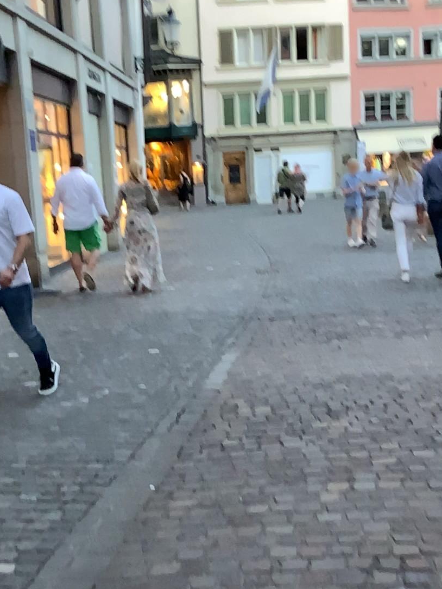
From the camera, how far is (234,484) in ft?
12.5

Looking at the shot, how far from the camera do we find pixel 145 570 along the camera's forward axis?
10.0 feet

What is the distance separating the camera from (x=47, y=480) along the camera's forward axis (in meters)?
4.04

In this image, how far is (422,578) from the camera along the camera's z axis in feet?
9.08

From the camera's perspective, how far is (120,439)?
4.61 meters

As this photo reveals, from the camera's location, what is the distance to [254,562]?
9.86 feet

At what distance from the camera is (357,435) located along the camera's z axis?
4.35m

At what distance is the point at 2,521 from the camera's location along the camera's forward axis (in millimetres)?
3567
